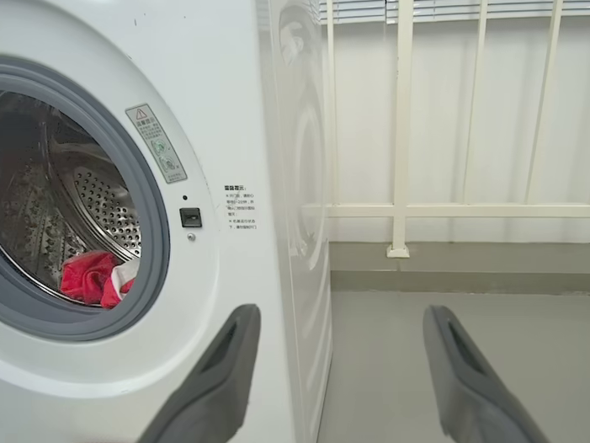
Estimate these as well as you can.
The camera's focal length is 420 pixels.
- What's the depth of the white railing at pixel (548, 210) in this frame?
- 1.303 m
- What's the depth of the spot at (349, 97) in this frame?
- 1.466 m
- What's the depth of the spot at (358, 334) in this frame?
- 1.079 m
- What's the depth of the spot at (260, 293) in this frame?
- 0.468 m
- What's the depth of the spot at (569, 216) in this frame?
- 1.291 m
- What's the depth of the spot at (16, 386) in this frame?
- 0.581 m
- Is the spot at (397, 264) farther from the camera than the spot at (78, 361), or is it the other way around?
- the spot at (397, 264)
